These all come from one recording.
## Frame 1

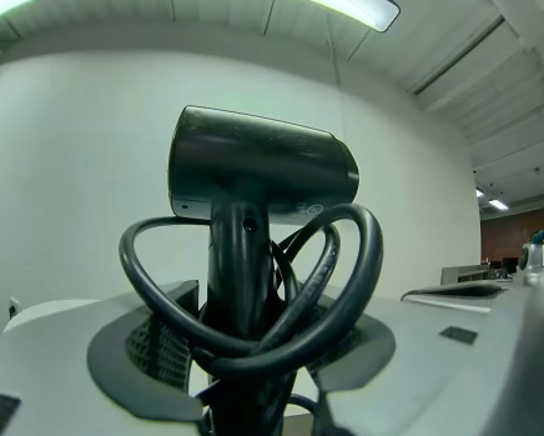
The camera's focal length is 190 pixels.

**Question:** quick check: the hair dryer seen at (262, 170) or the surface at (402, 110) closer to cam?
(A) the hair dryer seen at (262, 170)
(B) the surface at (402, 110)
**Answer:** (A)

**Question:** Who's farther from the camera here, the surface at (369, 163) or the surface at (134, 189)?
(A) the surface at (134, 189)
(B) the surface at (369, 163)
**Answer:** (B)

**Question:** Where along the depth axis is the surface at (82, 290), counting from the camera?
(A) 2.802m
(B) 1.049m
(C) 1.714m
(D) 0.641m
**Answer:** (D)

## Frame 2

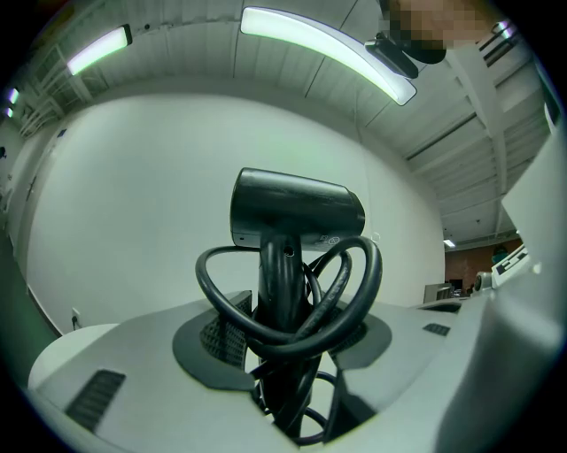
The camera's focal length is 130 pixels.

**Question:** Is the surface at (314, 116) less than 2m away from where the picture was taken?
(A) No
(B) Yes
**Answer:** (B)

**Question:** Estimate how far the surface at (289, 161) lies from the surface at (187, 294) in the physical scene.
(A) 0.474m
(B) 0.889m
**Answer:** (B)

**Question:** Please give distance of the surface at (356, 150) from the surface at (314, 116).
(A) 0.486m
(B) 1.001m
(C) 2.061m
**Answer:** (A)

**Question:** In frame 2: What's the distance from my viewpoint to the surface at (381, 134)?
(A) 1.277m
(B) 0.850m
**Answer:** (A)

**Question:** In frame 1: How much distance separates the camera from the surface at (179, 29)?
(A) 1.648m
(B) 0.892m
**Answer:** (B)

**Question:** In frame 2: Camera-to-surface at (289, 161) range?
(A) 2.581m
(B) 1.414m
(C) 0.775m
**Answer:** (C)

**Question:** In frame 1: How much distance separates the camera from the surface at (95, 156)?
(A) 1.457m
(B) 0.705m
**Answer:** (B)

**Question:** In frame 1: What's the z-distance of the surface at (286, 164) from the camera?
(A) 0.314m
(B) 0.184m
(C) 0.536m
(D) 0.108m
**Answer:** (D)

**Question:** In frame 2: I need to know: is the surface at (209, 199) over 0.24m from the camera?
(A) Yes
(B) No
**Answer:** (A)

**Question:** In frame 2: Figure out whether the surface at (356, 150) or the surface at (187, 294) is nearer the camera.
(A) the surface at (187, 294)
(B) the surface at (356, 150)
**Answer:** (A)

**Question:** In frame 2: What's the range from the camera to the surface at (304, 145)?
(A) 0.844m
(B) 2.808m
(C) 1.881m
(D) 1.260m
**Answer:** (A)

